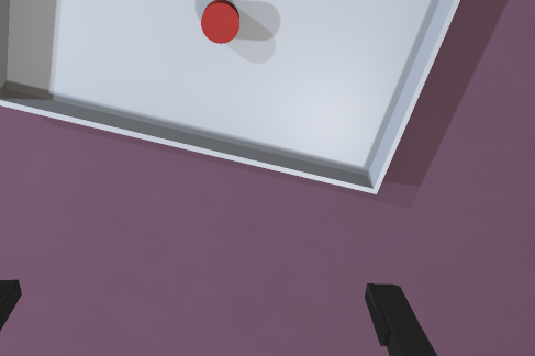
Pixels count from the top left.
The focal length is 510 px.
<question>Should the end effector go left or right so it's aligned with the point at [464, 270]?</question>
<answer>Easy: right.</answer>
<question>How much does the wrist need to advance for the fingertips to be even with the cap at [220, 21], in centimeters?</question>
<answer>About 27.6 cm.</answer>
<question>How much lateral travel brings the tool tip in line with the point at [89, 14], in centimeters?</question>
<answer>From here, 9.8 cm to the left.</answer>
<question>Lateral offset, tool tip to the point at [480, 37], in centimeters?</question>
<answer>Probably 19.4 cm to the right.</answer>
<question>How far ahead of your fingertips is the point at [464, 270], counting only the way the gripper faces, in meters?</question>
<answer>0.301 m along the approach axis.</answer>
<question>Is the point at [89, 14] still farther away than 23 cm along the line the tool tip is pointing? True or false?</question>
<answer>true</answer>
